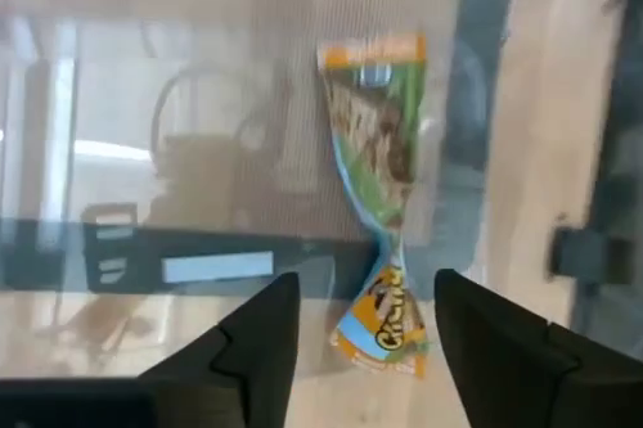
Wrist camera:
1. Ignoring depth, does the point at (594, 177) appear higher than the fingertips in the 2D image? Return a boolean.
true
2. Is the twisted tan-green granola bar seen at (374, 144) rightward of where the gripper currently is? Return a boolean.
true
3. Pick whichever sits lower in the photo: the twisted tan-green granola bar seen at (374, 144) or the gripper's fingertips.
the gripper's fingertips
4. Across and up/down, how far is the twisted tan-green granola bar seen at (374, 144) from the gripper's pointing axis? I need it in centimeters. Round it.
right: 1 cm, then up: 2 cm
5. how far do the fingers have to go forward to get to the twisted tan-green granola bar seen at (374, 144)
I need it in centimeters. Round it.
8 cm
